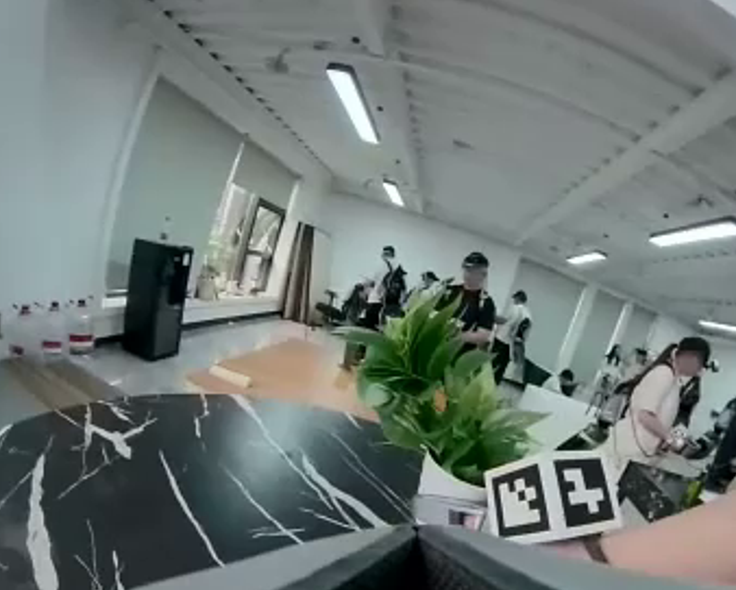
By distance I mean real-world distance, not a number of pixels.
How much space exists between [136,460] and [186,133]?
146.94 inches

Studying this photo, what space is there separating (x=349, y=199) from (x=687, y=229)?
464.6 cm

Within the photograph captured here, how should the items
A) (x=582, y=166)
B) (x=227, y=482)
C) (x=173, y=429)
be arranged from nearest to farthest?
(x=227, y=482) → (x=173, y=429) → (x=582, y=166)

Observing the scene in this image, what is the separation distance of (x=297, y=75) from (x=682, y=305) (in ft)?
18.769

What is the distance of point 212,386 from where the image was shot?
1.119 m

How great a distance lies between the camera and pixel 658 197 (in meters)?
2.401

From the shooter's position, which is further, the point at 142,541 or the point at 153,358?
the point at 153,358

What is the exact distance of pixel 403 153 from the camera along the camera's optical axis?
13.295 feet

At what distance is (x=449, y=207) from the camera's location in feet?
16.794

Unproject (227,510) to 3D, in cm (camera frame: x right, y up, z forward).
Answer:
(-15.5, -21.4, 28.6)

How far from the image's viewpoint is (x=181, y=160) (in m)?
3.230

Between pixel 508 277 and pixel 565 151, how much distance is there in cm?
245.9

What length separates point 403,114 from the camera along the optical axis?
3.132 m

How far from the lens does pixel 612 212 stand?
3.157 meters

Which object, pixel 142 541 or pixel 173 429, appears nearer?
pixel 142 541

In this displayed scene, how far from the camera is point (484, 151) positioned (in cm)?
333.1

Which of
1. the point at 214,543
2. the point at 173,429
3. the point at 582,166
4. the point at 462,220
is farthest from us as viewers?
the point at 462,220

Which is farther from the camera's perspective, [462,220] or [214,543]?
[462,220]

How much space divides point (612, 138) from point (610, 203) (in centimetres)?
123.4

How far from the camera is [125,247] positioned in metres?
2.848

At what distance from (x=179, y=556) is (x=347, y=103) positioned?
302.5cm

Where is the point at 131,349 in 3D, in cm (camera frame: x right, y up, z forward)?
(-221.5, -40.8, 278.2)

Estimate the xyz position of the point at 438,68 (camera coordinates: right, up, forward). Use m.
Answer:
(0.463, 1.700, 2.266)
